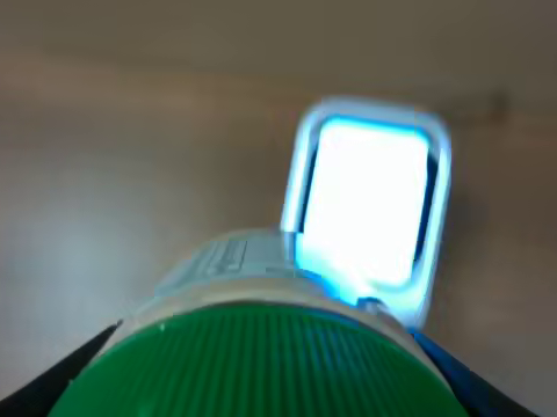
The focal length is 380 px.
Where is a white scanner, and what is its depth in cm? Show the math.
Pixel: (368, 203)
Endpoints: (286, 195), (443, 222)
Apparent size = √((443 − 286)² + (222 − 195)²) = 159 px
Real size ≈ 9.0 cm
Distance from the camera = focal length × real size ÷ apparent size = 380 × 9.0 ÷ 159 = 21.5 cm
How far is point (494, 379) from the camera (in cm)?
24.8
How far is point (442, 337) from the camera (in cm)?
25.8
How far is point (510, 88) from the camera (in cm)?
30.9
